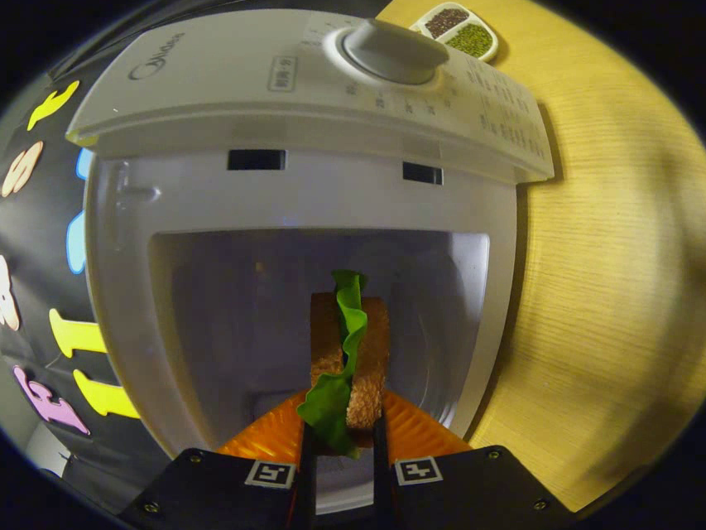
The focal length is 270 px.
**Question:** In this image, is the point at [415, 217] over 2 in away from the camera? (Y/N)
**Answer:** Y.

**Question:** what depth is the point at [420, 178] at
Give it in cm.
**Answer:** ~11.6 cm.

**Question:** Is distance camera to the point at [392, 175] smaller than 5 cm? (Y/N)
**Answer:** N.

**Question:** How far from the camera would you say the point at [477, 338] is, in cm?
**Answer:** ~15.8 cm.

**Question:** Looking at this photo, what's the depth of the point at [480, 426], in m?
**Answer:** ~0.195 m.

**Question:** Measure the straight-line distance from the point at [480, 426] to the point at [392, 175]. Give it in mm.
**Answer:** ~266 mm.

